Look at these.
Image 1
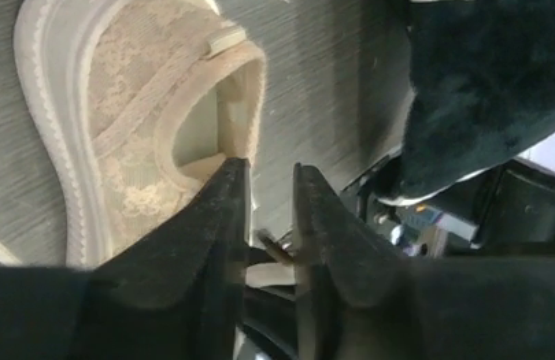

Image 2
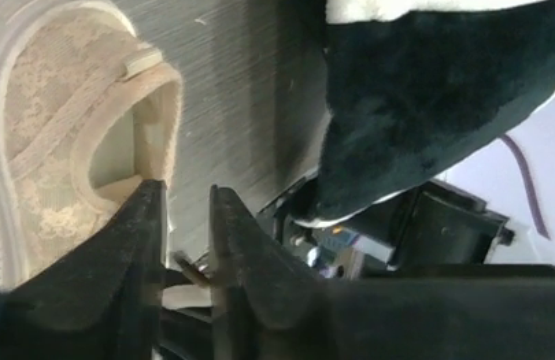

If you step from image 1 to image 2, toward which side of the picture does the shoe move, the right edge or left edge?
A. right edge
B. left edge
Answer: B. left edge
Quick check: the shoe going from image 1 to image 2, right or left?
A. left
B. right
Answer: A. left
